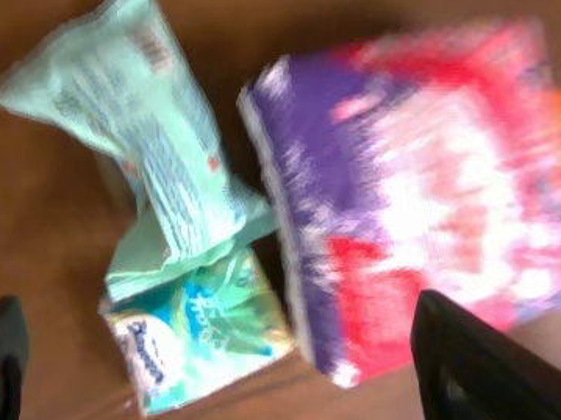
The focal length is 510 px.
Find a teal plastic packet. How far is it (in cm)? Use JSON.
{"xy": [199, 330], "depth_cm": 19.8}
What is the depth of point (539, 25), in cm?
26.0
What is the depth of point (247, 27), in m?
0.237
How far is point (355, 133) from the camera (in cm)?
18.3
